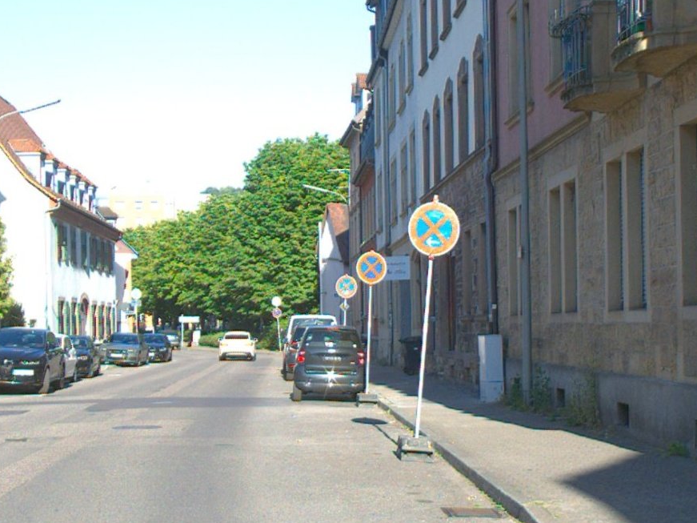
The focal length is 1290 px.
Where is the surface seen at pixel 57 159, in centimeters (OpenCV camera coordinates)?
(-1467, -489, 6469)

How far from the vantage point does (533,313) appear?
21.8 meters

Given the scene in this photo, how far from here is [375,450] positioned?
644 inches

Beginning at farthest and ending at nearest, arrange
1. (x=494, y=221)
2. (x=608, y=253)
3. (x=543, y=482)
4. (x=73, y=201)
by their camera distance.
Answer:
1. (x=73, y=201)
2. (x=494, y=221)
3. (x=608, y=253)
4. (x=543, y=482)

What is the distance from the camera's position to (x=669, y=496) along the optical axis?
11.3 meters

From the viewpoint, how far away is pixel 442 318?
34.1 metres

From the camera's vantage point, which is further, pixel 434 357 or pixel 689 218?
pixel 434 357

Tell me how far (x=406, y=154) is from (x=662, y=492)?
29566 mm

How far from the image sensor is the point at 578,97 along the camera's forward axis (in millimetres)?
15777

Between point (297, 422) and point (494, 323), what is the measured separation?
619 cm

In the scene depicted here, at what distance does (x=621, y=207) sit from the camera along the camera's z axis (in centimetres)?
1708

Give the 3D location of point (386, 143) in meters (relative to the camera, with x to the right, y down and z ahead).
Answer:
(1.41, -4.13, 48.15)

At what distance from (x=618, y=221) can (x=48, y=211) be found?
42925mm

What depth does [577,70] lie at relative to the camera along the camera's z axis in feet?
52.5

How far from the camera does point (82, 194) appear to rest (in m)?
70.8

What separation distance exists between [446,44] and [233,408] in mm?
11885

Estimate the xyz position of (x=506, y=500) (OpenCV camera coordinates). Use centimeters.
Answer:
(143, 207, 1175)

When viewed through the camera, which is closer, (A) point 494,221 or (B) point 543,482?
(B) point 543,482

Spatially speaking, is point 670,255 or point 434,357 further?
point 434,357

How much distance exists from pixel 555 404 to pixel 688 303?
6.31 meters

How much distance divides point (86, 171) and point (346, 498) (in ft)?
199

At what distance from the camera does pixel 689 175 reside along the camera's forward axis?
46.0ft

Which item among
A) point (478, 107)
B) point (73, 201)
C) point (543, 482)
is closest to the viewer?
point (543, 482)
